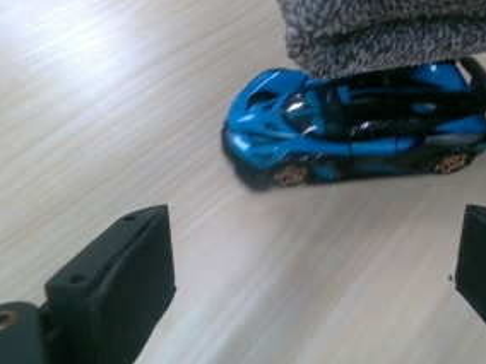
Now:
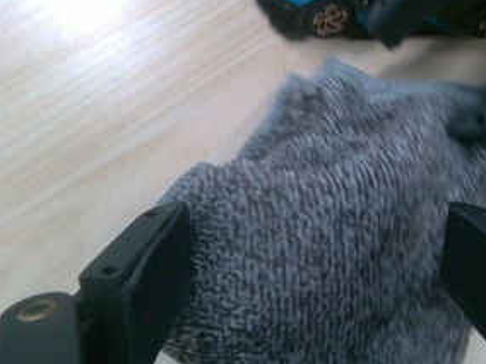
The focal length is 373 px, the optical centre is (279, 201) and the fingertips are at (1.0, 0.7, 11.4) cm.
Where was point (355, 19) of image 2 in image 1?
[314, 173]
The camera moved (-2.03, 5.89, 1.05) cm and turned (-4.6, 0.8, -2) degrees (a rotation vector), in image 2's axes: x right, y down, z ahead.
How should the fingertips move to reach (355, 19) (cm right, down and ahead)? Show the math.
Same point in image 1: (314, 173)
Lens distortion: small
Without the rotation = (314, 173) rotated by (4.6, -0.8, 2) degrees = (311, 144)
Shift in y = 144 - 19 = 125 px
Pixels from centre = 144 - 201 = -57 px
Depth = (focal length * move down - pixels from centre * move ahead) / shift = (373 * 5.89 - (-57) * 1.05) / 125 = (2196.97 - (-59.85)) / 125 = 2256.82 / 125 = 18.1 cm
Right of the camera = (x - centre x) * depth / focal length = (355 - 279) * 18.1 / 373 = 3.7 cm
Down from the camera = (y - centre y) * depth / focal length = (19 - 201) * 18.1 / 373 = -8.8 cm
From the fingertips = (right, down, depth) - fingertips = (3.7, -8.8, 18.1) - (1.0, 0.7, 11.4) = (2.7, -9.5, 6.7) cm
Between the fingers? no
